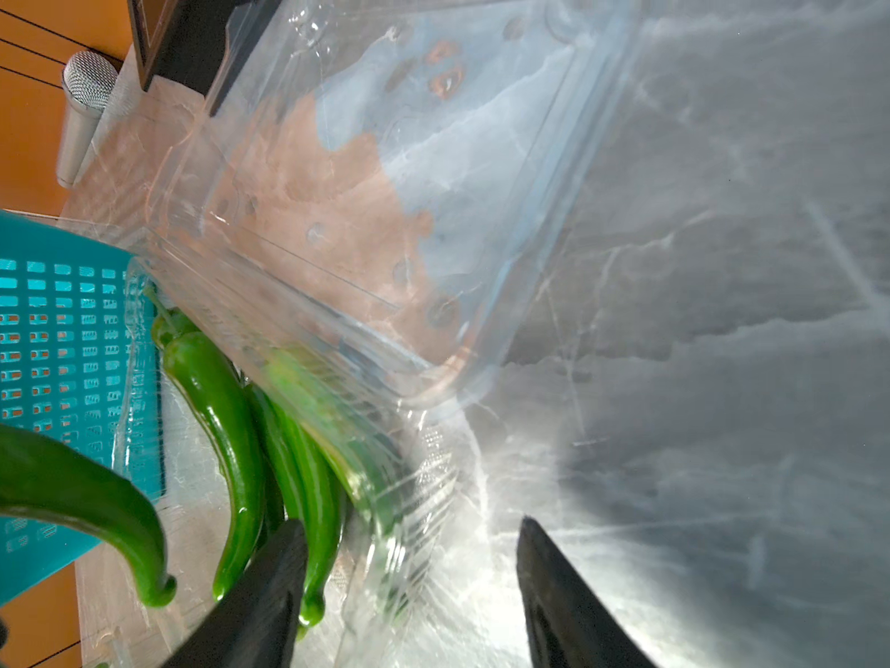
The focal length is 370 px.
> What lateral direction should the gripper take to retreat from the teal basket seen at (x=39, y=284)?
right
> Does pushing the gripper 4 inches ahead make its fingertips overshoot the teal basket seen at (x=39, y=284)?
No
